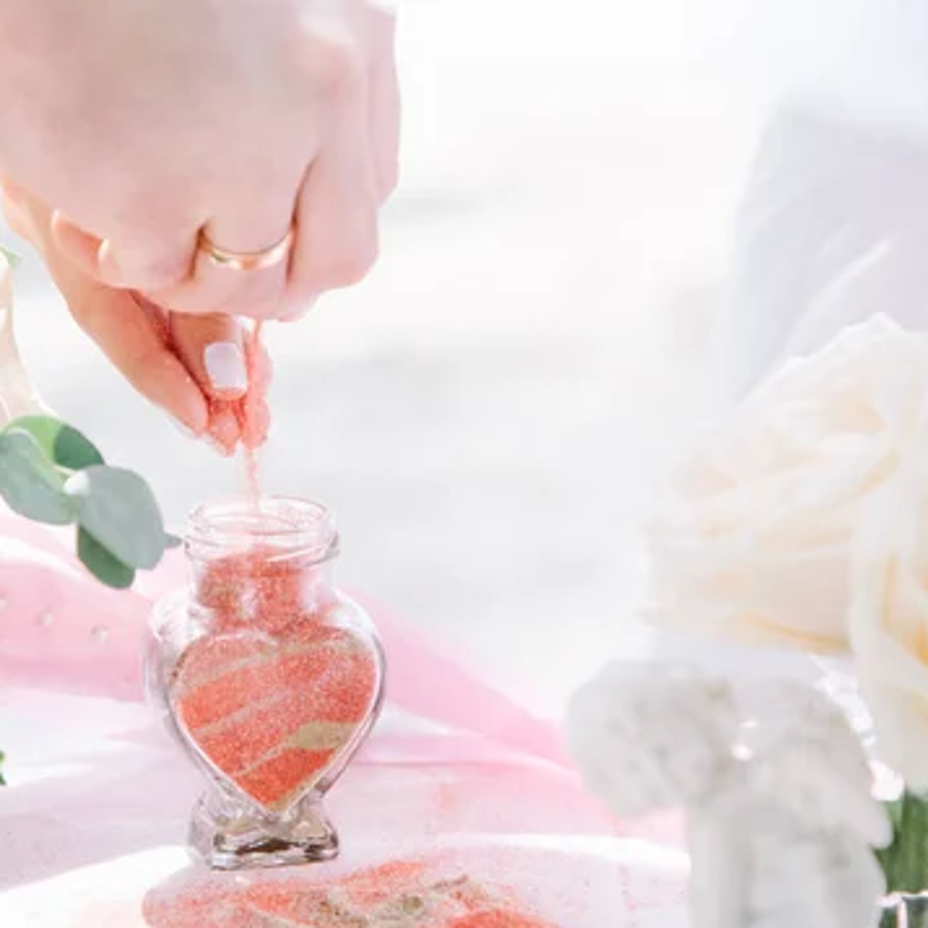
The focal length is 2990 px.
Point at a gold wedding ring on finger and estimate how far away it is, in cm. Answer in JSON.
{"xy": [245, 258], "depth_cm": 68.5}
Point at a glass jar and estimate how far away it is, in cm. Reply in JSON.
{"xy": [263, 679], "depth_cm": 75.6}
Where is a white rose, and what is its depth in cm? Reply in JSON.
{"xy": [804, 484], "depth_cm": 59.3}
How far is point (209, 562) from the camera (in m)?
0.76
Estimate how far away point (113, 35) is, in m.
0.64
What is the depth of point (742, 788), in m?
0.60
